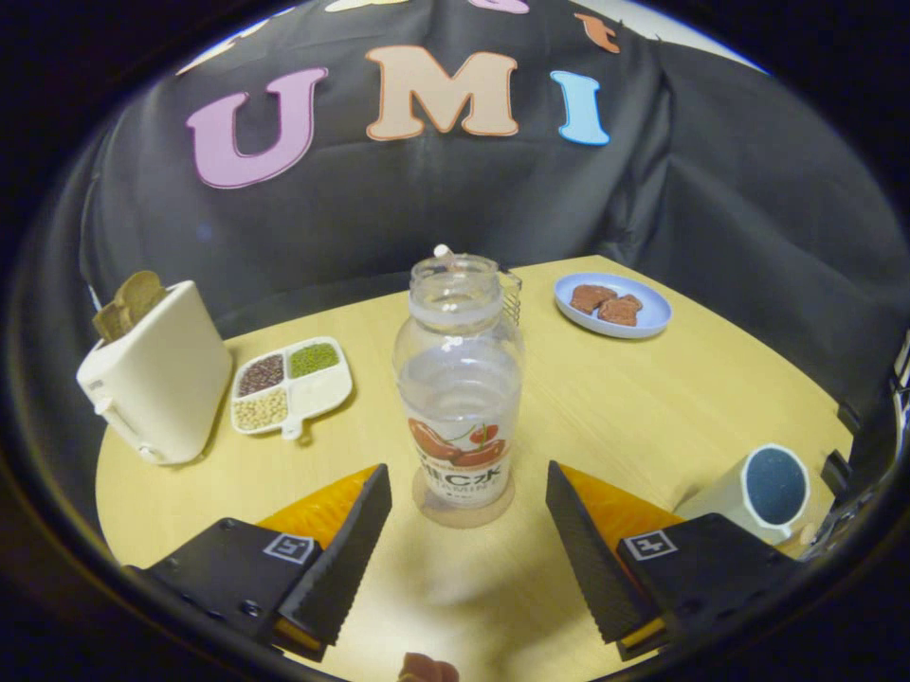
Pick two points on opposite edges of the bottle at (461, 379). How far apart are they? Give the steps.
Physical size ≈ 5.3 cm
Edge pixels: (396, 375), (522, 383)
Apparent size = √((522 - 396)² + (383 - 375)²) = 126 px
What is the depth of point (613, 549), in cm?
7.0
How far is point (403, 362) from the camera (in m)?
0.123
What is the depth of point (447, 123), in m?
0.446
